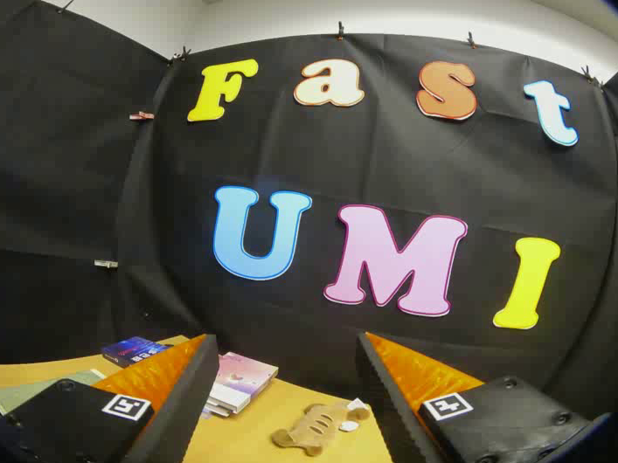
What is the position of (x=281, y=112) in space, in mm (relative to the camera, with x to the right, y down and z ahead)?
(-90, -472, 909)

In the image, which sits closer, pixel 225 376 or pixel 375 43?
pixel 225 376

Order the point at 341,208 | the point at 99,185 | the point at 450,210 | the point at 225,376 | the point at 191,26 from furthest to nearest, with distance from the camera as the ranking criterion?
the point at 191,26, the point at 99,185, the point at 341,208, the point at 450,210, the point at 225,376

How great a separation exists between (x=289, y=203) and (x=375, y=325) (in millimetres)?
484

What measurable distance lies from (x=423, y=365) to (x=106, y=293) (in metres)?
1.324

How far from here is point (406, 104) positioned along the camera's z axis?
77.4 cm

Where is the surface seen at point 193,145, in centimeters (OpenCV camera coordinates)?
(-45.7, -39.2, 102.9)

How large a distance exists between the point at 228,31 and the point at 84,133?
952mm

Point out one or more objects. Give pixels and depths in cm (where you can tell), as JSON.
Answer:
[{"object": "green sheet", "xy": [28, 391]}, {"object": "wooden counter", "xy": [260, 454]}, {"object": "dark blue book", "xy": [133, 349], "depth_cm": 66.3}, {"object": "tan plush toy", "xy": [316, 428], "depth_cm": 46.4}]

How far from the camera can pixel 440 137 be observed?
29.01 inches

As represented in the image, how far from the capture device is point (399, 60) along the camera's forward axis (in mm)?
788

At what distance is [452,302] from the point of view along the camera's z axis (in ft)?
2.282

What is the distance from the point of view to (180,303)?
3.335 feet

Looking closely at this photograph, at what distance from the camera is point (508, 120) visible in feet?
2.182

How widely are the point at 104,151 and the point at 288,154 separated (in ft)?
2.712

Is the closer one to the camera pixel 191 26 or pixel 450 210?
pixel 450 210

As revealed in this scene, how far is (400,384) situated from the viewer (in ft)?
0.307

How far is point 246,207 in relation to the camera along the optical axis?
91.8 cm
